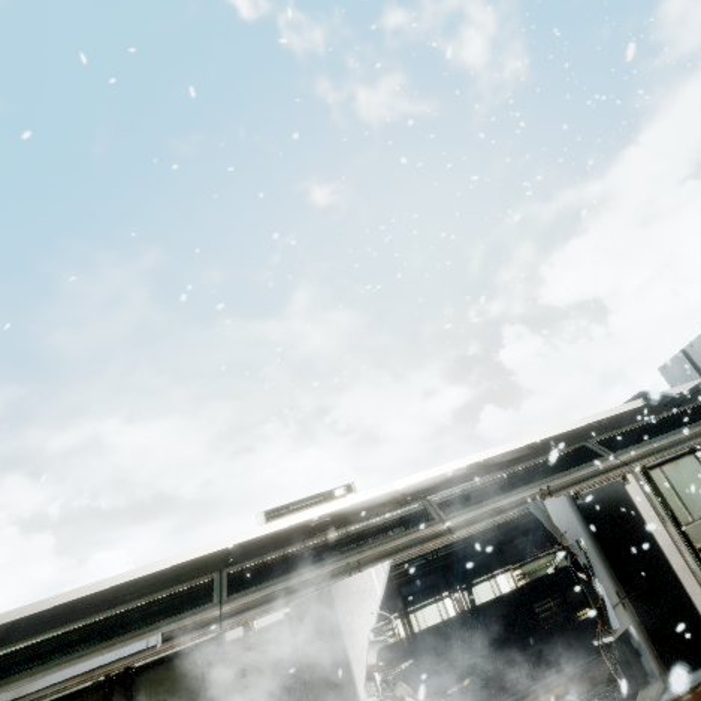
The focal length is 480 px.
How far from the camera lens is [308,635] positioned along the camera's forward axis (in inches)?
248

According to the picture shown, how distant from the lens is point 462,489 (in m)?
9.13

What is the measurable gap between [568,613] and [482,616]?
2.49m

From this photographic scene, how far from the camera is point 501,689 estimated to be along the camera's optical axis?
11.4 metres

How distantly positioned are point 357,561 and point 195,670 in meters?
2.42

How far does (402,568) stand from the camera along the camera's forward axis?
13555mm

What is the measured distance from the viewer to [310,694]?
19.8 feet

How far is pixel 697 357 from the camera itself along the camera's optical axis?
17976 millimetres

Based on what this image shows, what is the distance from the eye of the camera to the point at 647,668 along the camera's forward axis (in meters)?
6.29

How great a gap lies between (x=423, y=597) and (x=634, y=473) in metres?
8.68

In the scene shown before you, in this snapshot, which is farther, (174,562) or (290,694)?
(174,562)

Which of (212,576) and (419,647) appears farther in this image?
(419,647)

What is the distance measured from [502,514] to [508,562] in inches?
337

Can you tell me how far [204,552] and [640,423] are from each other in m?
9.33

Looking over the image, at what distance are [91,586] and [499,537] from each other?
10.6 metres

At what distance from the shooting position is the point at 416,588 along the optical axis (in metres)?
14.4

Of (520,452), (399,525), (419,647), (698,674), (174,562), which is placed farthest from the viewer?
(419,647)

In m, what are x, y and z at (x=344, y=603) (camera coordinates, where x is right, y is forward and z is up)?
(-0.04, 6.34, -3.33)

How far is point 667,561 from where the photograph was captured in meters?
7.26

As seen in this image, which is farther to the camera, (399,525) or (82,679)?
(399,525)

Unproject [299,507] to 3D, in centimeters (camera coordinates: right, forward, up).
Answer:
(-127, 1298, -421)

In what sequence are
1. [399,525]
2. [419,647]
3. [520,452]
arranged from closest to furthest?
[520,452]
[399,525]
[419,647]

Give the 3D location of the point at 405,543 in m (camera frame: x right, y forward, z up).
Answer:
(0.92, 7.60, -3.09)
